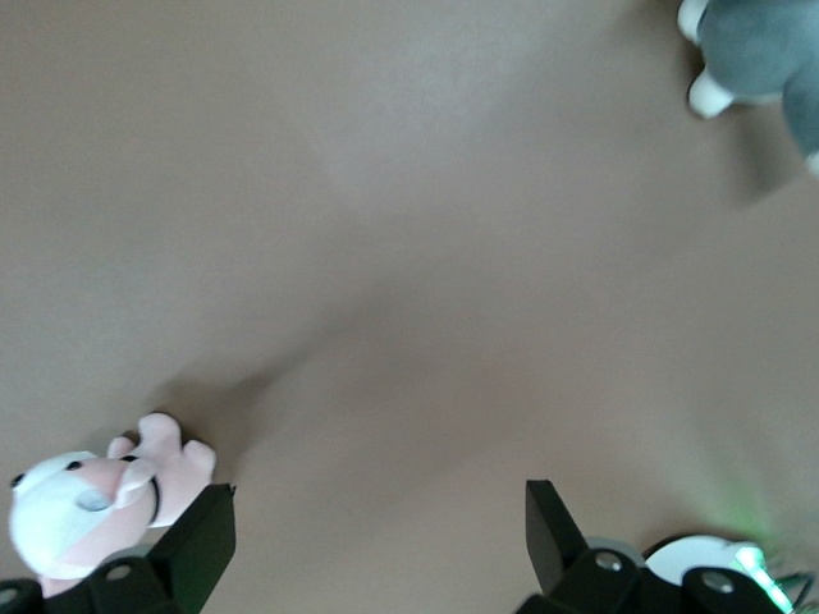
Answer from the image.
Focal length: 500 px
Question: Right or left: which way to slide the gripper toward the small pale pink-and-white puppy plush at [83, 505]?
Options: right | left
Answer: left

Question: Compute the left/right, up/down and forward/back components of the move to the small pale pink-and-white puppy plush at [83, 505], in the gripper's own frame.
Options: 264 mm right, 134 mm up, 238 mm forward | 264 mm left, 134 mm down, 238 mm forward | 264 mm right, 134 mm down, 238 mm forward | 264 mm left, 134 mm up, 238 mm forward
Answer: 264 mm left, 134 mm down, 238 mm forward

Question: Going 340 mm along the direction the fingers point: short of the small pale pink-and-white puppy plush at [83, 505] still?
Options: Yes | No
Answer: No

